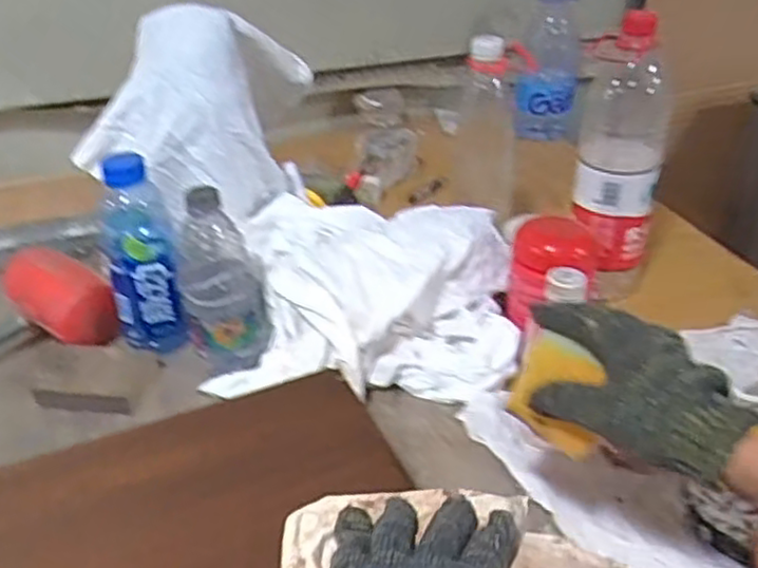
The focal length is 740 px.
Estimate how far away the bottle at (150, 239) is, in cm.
73.3
